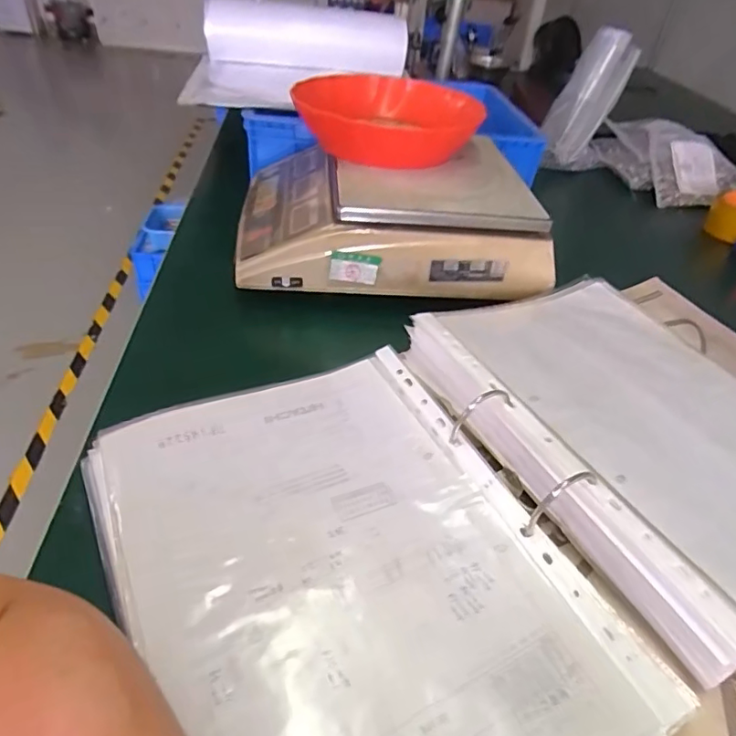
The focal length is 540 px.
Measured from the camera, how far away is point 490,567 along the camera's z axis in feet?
1.060

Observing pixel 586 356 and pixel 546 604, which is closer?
pixel 546 604

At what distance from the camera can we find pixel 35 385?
1.359 meters

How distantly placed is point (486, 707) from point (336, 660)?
0.077m

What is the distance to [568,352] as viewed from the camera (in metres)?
0.458

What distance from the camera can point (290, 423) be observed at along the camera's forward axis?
40.1 centimetres

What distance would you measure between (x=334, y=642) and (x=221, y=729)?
65mm

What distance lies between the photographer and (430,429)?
0.401 m

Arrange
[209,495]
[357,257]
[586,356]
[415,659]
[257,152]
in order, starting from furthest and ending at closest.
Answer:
[257,152]
[357,257]
[586,356]
[209,495]
[415,659]

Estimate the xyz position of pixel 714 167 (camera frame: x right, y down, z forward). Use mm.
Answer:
(521, -301, 815)

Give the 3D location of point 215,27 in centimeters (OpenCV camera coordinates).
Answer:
(-21.6, -48.3, 77.0)

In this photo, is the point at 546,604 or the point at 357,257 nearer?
the point at 546,604

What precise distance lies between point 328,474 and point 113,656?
0.174m

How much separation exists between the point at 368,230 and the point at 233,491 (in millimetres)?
276

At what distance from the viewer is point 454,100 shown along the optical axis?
0.633 m

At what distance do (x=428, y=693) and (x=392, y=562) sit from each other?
7.3cm

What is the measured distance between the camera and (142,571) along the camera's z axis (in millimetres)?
300

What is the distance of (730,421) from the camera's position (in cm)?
41.1

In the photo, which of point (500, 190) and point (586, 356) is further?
point (500, 190)

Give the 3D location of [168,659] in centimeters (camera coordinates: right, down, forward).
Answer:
(-9.8, 14.3, 26.7)

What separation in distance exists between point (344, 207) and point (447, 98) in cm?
25.2

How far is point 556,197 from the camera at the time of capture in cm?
91.9

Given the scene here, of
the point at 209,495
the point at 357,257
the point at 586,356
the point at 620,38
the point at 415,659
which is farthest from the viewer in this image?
the point at 620,38
